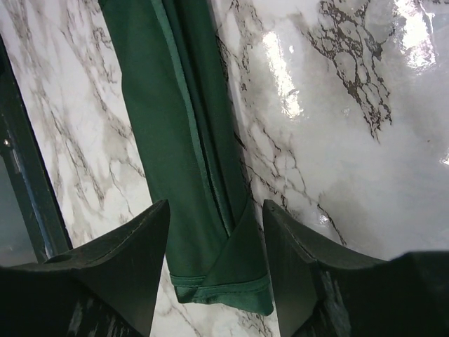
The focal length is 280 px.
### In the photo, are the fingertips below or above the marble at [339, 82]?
Below

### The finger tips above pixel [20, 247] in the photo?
Yes

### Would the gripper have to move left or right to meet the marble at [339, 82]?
Right

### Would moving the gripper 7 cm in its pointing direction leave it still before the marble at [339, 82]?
No

